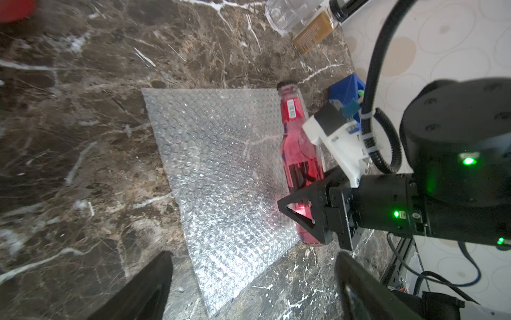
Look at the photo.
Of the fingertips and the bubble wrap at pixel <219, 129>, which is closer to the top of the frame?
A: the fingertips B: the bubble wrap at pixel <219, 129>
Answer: B
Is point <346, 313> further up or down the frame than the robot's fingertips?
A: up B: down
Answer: B
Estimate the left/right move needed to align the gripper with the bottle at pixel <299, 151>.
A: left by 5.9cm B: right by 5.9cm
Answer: B
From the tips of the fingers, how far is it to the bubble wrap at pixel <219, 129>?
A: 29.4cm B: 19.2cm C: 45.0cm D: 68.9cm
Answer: B
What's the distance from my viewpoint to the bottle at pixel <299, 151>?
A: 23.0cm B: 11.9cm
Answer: A
